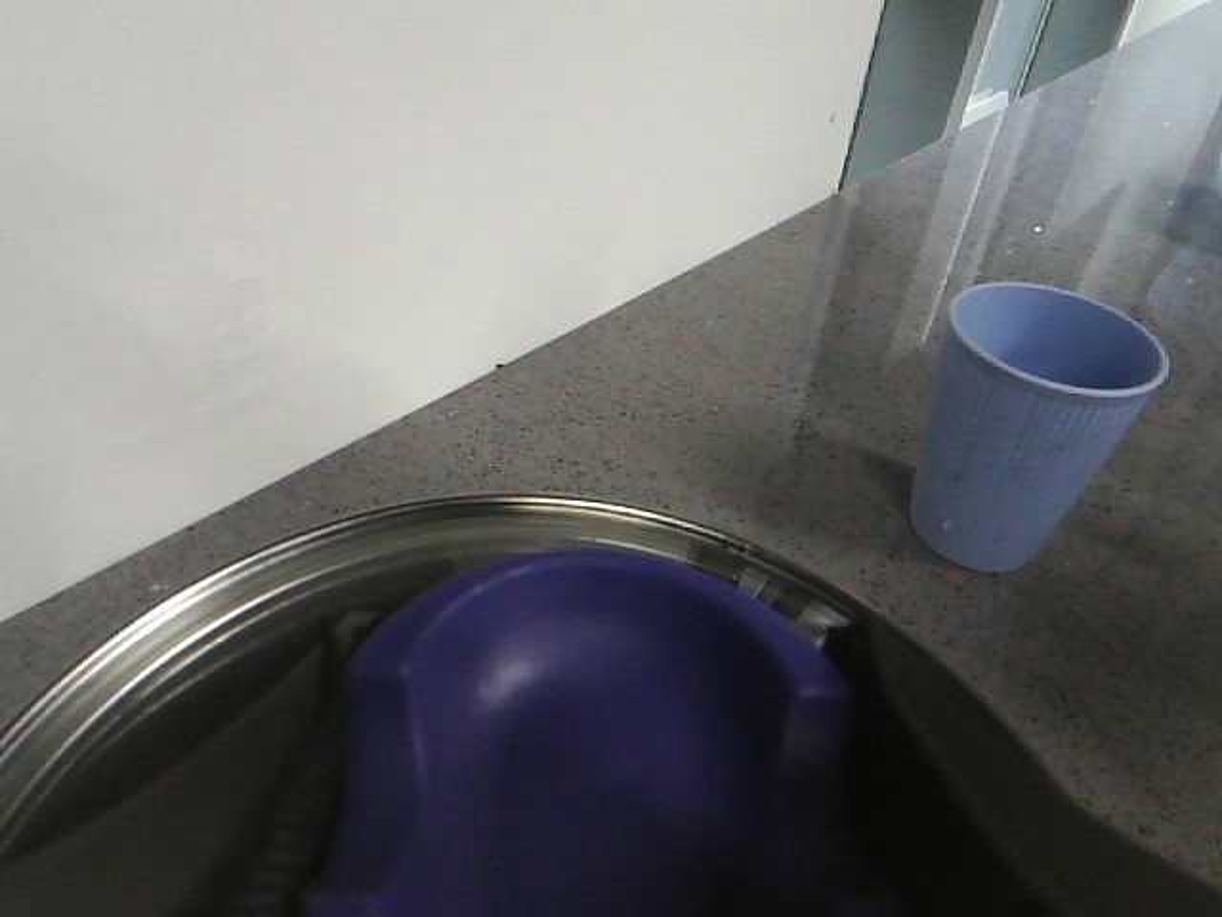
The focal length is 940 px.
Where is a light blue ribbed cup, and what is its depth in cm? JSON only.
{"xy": [1051, 409], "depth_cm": 35.3}
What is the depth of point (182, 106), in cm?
30.6
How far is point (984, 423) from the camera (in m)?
0.371
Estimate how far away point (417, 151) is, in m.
0.387
